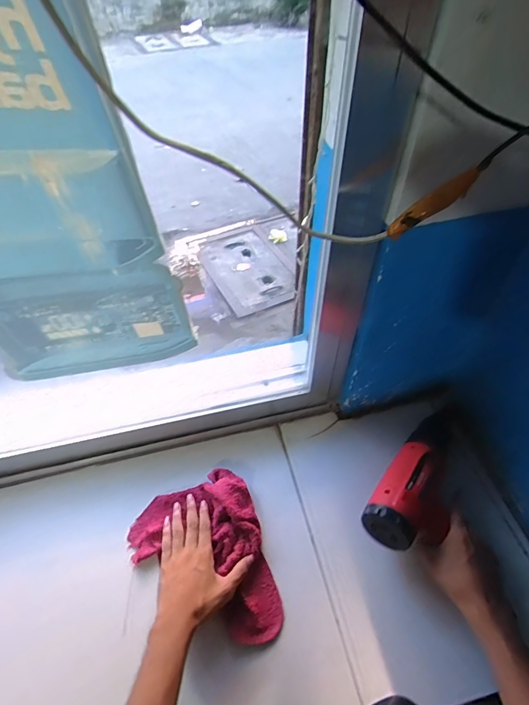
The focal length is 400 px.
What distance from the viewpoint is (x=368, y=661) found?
500 mm

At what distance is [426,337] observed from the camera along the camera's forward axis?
2.164 feet

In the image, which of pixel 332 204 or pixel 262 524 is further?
pixel 262 524

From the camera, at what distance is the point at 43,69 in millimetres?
278

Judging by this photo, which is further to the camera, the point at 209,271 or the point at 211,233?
the point at 211,233

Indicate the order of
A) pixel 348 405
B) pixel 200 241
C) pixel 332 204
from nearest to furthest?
pixel 332 204, pixel 348 405, pixel 200 241

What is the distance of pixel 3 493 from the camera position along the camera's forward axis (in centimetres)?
69.3

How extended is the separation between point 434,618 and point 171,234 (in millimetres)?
2574

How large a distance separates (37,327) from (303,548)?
46.5 centimetres

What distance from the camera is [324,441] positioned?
2.329ft

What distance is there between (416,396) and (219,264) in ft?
6.152

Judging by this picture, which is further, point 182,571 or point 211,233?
point 211,233

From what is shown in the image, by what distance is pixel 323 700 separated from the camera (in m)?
0.479

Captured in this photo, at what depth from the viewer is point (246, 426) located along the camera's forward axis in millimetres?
730

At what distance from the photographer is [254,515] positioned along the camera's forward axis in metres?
0.601

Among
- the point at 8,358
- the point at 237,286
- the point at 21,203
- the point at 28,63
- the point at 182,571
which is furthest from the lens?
the point at 237,286

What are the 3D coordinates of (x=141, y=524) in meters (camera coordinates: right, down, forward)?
(-0.188, 0.262, 0.611)

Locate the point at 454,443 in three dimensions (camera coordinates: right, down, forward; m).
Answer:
(0.317, 0.152, 0.670)

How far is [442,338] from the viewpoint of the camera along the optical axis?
0.644 meters

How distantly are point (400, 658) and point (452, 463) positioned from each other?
286 mm

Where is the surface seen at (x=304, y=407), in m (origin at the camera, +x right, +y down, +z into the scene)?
(0.071, 0.097, 0.715)

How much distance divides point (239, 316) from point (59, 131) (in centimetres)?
189.1

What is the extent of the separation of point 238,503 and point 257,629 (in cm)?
15.9
